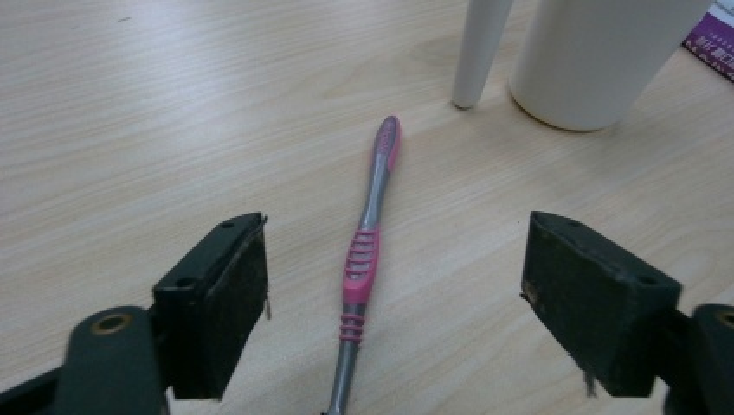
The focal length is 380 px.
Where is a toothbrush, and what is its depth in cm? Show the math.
Pixel: (360, 268)
Edge pixels: (347, 263), (376, 269)
Apparent span = sqrt((376 - 347)^2 + (269 - 263)^2) = 30 px
Real span ≈ 1.2 cm
Distance = focal length * real span / apparent span = 380 * 1.2 / 30 = 15.2 cm
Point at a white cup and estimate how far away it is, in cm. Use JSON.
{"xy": [599, 44], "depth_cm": 17.8}
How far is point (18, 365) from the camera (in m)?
0.129
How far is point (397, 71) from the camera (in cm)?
24.7
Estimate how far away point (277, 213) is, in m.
0.173
